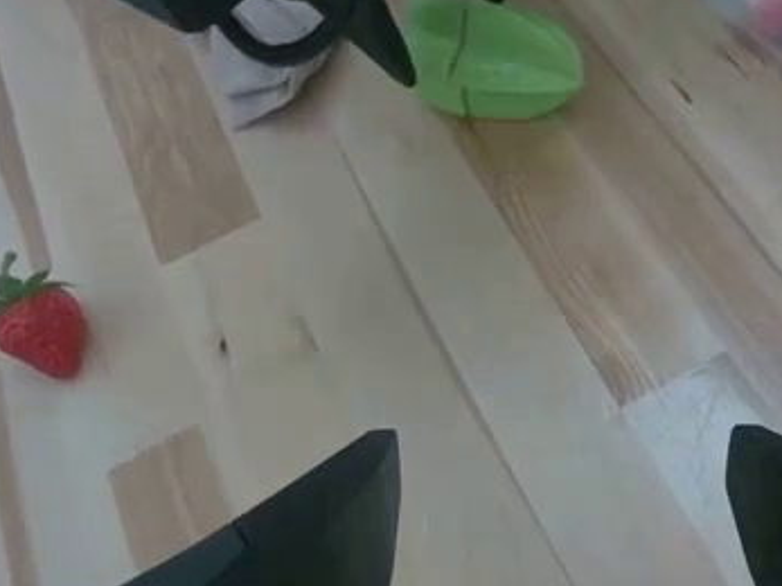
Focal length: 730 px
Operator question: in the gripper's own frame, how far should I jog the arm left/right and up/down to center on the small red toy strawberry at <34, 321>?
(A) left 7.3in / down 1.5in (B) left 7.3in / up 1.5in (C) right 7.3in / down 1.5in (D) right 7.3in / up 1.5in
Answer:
A
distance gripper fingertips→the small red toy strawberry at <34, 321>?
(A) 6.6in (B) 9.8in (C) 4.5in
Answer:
B
